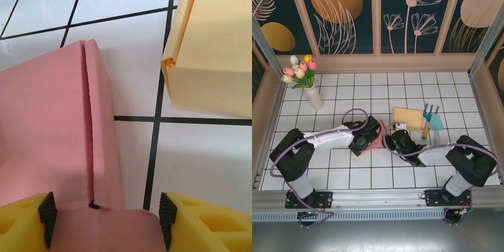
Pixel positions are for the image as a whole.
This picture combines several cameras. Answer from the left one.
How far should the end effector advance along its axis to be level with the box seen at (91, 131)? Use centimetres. 2.5 cm.
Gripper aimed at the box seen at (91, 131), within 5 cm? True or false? True.
